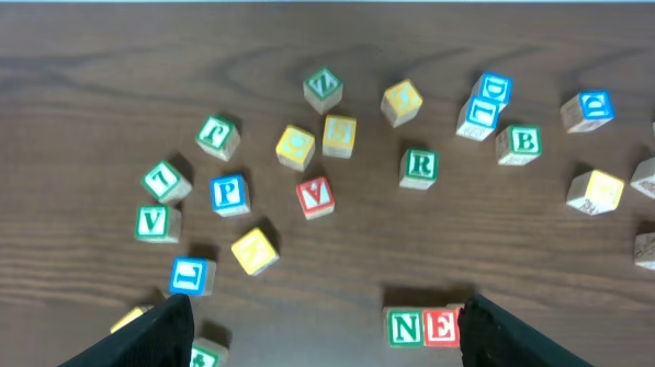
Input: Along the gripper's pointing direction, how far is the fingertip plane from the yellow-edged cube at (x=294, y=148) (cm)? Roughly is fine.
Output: Roughly 26 cm.
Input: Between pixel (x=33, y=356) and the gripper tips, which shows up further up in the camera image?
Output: The gripper tips are further up in the camera image.
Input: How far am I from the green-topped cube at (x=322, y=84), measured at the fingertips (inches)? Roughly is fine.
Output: I'd put it at 12 in.
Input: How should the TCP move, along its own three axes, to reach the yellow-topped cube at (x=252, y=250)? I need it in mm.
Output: You'd move 63 mm left, 118 mm down and 192 mm forward.
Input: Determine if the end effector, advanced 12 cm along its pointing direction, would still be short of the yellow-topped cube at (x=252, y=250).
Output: yep
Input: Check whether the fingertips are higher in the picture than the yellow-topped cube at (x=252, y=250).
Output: Nope.
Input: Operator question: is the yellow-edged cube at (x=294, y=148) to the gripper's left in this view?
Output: yep
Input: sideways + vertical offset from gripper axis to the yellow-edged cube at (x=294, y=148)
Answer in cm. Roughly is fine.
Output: The alignment correction needed for the yellow-edged cube at (x=294, y=148) in gripper coordinates is 3 cm left and 4 cm down.
